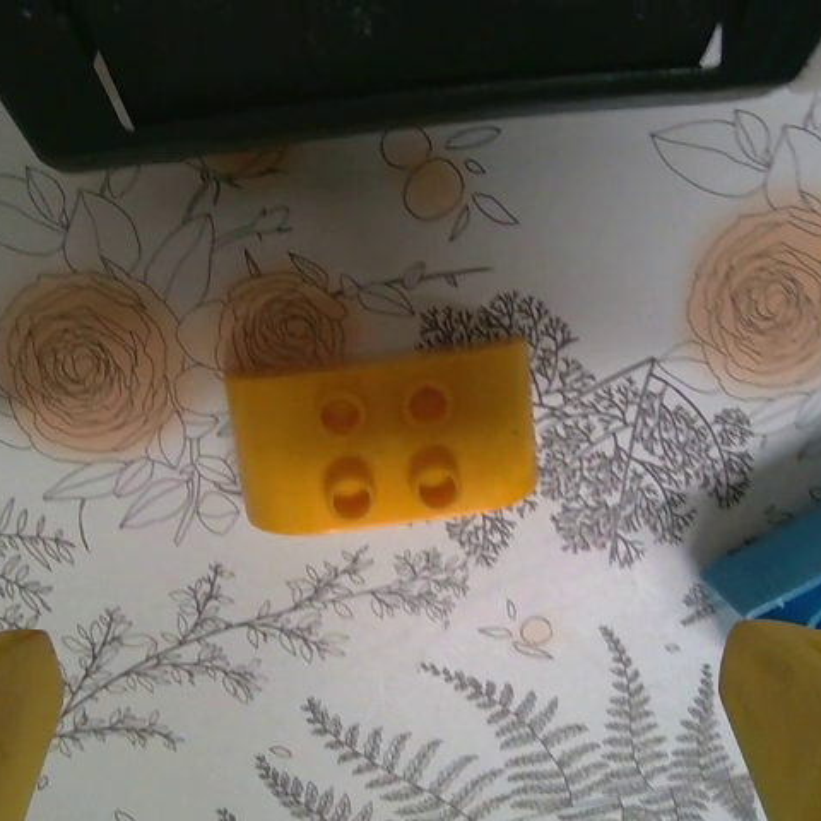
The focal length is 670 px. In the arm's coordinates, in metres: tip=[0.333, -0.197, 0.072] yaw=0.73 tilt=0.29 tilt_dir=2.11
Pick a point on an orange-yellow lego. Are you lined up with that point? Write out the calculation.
Orange-yellow lego: pixel (418, 437)
Going straight down, the gripper lands at: (372, 522)
Error right in the image ≈ 0.009 m
Error up in the image ≈ 0.025 m
Image right, in the arm's axes = (cos(yaw), sin(yaw)) = (cos(0.73), sin(0.73)) = (0.745, 0.667)
Image up, in the arm's axes = (-sin(yaw), cos(yaw)) = (-0.667, 0.745)
Move = error right * image right + error up * image up = 0.009 * (0.745, 0.667) + 0.025 * (-0.667, 0.745) = (-0.010, 0.025) m
Target = tip + move = (0.333, -0.197) + (-0.010, 0.025) = (0.323, -0.172) m
Distance to move = sqrt((-0.010)^2 + 0.025^2) = 0.027 m
Lined up (within 0.02 m)? 0.027 >= 0.02, so no
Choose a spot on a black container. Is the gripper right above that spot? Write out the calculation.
Black container: pixel (212, 76)
Going straight down, the gripper lands at: (372, 522)
Error right in the image ≈ -0.023 m
Error up in the image ≈ 0.082 m
Image right, in the arm's axes = (cos(yaw), sin(yaw)) = (cos(0.73), sin(0.73)) = (0.745, 0.667)
Image up, in the arm's axes = (-sin(yaw), cos(yaw)) = (-0.667, 0.745)
Move = error right * image right + error up * image up = -0.023 * (0.745, 0.667) + 0.082 * (-0.667, 0.745) = (-0.072, 0.046) m
Target = tip + move = (0.333, -0.197) + (-0.072, 0.046) = (0.261, -0.151) m
Distance to move = sqrt((-0.072)^2 + 0.046^2) = 0.085 m
Lined up (within 0.02 m)? 0.085 >= 0.02, so no
